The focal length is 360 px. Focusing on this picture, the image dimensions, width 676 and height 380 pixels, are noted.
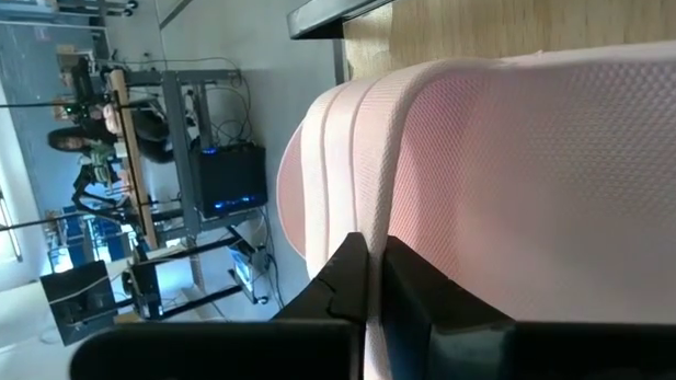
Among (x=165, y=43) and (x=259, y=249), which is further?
(x=165, y=43)

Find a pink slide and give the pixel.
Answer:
(518, 187)

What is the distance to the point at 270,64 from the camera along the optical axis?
2.414 metres

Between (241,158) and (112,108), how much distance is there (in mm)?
1031

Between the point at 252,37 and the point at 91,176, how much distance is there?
5.932 ft

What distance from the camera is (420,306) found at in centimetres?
6.3

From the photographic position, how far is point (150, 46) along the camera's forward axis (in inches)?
184.00

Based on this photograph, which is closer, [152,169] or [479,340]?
[479,340]

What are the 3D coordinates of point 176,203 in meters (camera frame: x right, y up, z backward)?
(-1.458, -0.119, -3.238)

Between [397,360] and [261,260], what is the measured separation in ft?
10.598

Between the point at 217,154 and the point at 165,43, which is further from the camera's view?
the point at 165,43

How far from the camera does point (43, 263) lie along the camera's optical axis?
13.963ft

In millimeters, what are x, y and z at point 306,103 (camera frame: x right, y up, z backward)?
(-191, 524, -2153)

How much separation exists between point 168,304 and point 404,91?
394.7 cm

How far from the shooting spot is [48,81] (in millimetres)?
4522

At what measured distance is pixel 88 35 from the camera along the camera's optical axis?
4.891 m

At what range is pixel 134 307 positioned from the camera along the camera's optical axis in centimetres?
278.3

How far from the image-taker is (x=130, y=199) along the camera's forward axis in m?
2.870
